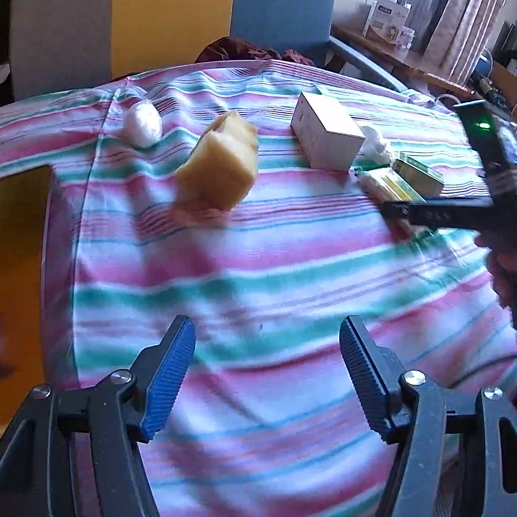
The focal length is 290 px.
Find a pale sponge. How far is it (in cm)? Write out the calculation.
Position in the image: (219, 169)
Edges: (198, 141), (254, 181)
Apparent size = sqrt((254 - 198)**2 + (181 - 141)**2) = 69 px
Real size ~ 5.4 cm
Distance = focal length * real size / apparent size = 290 * 5.4 / 69 = 22.7 cm
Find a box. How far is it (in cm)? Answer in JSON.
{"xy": [332, 140], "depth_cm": 28.5}
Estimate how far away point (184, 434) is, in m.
0.14
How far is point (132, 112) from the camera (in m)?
0.27
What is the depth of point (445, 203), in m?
0.19
